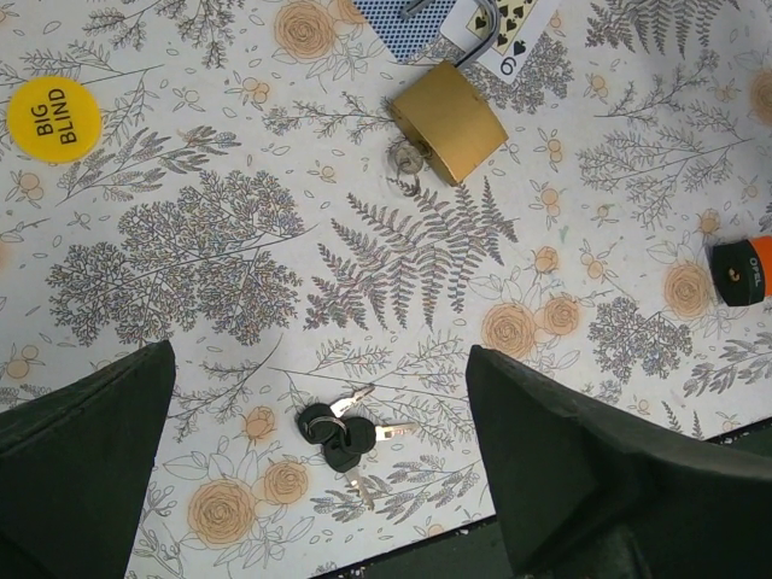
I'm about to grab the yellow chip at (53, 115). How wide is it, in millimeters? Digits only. 50
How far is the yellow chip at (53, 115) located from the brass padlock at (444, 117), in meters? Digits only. 0.234
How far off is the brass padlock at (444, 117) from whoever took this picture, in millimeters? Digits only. 326
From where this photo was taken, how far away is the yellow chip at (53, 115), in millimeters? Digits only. 297
